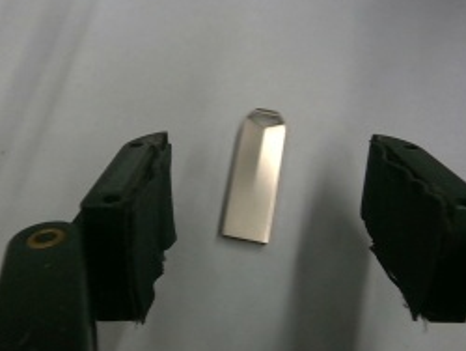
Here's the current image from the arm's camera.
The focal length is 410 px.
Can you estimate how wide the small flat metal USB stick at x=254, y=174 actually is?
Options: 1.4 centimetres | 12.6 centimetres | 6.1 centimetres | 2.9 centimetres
1.4 centimetres
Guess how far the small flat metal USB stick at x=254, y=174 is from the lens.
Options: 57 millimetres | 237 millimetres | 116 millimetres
116 millimetres
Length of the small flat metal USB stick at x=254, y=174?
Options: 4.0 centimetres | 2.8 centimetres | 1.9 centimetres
4.0 centimetres
